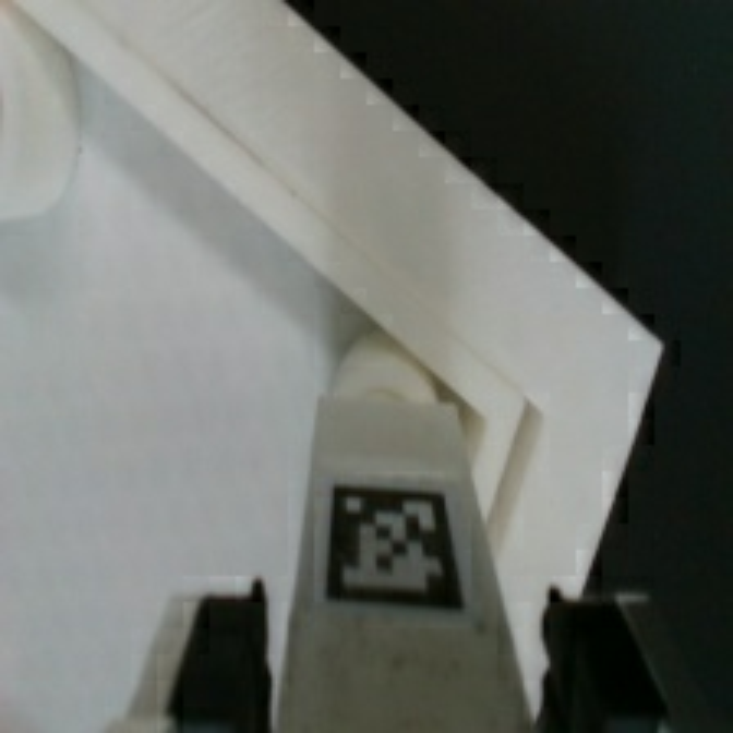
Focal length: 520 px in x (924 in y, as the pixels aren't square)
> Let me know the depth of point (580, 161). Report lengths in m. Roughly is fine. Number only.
0.14
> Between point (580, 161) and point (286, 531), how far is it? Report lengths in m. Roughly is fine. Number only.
0.10
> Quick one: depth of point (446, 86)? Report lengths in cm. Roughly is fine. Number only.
14
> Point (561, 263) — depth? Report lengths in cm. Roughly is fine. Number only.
12
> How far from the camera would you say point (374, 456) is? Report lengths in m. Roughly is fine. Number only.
0.10
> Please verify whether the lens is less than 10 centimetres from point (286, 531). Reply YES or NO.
NO.
